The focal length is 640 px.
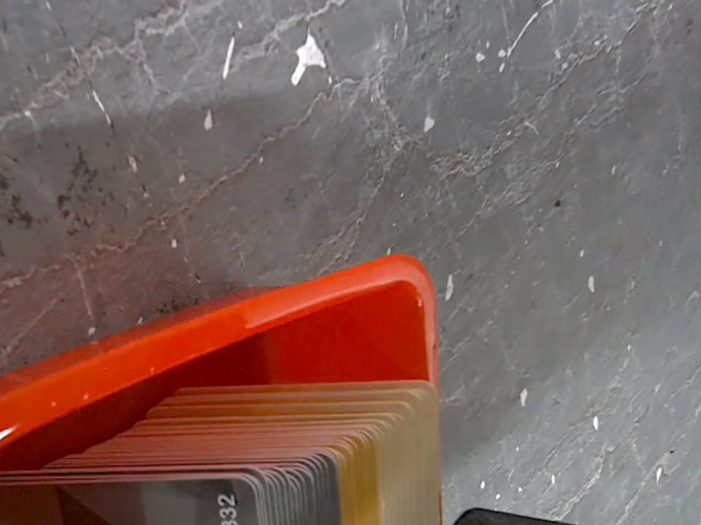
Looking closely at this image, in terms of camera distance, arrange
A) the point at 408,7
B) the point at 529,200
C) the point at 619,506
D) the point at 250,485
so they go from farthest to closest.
the point at 619,506 → the point at 529,200 → the point at 408,7 → the point at 250,485

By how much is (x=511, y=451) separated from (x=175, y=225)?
159 millimetres

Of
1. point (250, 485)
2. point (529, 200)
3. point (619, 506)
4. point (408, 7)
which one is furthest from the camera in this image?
point (619, 506)

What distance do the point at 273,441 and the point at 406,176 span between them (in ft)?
0.299

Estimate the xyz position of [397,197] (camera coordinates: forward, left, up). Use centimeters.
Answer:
(18.4, -1.0, 1.5)

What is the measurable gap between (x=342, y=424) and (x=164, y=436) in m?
0.034

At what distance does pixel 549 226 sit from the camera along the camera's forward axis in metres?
0.242

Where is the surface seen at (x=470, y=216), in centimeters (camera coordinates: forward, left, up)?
(20.9, -3.2, 1.1)

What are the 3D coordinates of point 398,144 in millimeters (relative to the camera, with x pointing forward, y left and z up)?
(182, -10, 28)

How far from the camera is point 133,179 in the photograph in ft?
0.408

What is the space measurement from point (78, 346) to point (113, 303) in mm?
11

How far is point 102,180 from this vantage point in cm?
11.9

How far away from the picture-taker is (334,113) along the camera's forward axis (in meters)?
0.164

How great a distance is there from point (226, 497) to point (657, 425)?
280 millimetres

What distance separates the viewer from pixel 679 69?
0.977ft

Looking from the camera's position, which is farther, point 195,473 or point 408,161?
point 408,161

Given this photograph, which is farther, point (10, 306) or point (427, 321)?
point (427, 321)

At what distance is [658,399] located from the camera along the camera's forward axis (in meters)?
0.330

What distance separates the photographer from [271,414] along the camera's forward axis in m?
0.124

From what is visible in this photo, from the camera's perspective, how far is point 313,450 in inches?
4.46

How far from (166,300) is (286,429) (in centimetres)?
3.7

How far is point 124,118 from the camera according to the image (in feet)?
0.401
